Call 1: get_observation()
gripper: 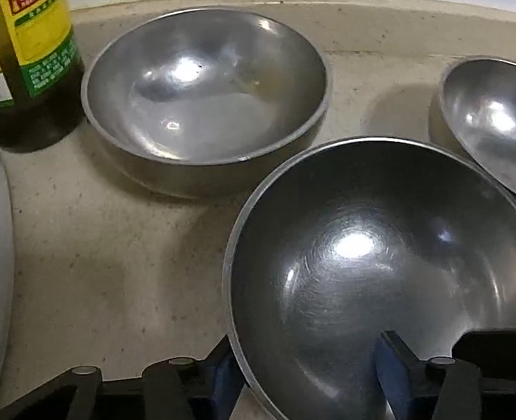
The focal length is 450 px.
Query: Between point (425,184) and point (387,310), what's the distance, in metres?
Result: 0.046 m
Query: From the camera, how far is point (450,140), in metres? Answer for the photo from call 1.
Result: 0.176 m
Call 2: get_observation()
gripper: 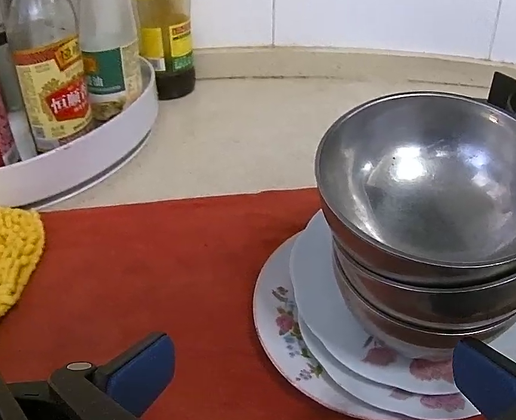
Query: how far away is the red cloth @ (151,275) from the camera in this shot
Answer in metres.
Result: 0.260 m
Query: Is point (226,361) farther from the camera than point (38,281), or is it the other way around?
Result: Point (38,281)
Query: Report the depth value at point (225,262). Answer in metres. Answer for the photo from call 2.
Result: 0.266 m
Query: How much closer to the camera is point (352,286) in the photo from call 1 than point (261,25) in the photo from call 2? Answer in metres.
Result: 0.403 m
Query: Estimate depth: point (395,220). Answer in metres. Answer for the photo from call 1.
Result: 0.148 m
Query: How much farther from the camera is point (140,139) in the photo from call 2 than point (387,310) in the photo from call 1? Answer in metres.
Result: 0.286 m
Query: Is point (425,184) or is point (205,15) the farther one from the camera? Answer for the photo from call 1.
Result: Point (205,15)
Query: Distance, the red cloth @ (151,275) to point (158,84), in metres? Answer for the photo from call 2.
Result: 0.325 m
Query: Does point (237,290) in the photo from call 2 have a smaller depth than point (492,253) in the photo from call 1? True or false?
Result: False
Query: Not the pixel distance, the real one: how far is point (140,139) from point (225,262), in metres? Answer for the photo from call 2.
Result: 0.214 m
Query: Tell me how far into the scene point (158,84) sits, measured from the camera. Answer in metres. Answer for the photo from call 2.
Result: 0.516 m
